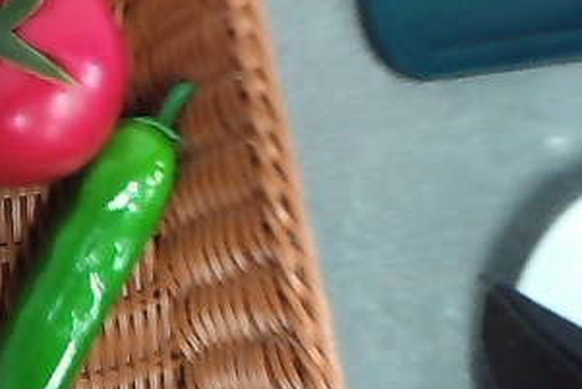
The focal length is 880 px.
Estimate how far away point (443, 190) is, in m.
0.353
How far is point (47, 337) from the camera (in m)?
0.266
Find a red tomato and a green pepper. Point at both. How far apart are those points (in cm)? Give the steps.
Red tomato: at (14, 126), depth ~ 24.7 cm
Green pepper: at (103, 233), depth ~ 27.6 cm
Offset in the image plane ~ 4.1 cm
Depth offset = 27.6 - 24.7 = 2.9 cm
Total distance = sqrt(offset in the image plane**2 + depth offset**2) = sqrt(4.1**2 + 2.9**2) = 5.0 cm
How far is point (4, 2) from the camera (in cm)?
24.8
